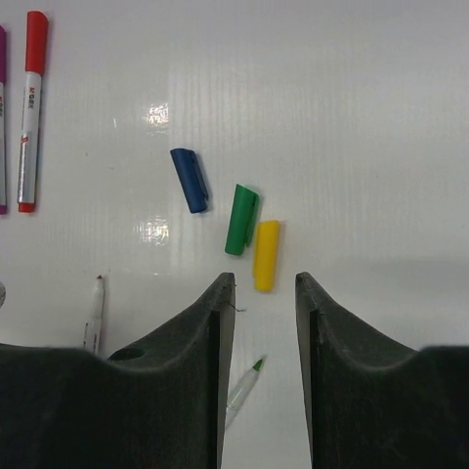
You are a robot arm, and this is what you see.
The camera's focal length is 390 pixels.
**The blue cap located at <186, 161> doesn't move. Which way, right or left, does the yellow cap located at <266, 243> need to travel in the image to reach it?**
left

**Is the green cap located at <246, 199> more than 0.04 m wide?**
no

**To drag the yellow cap located at <266, 243> across to the blue cap located at <186, 161>, does it go up or down in the image?**
up

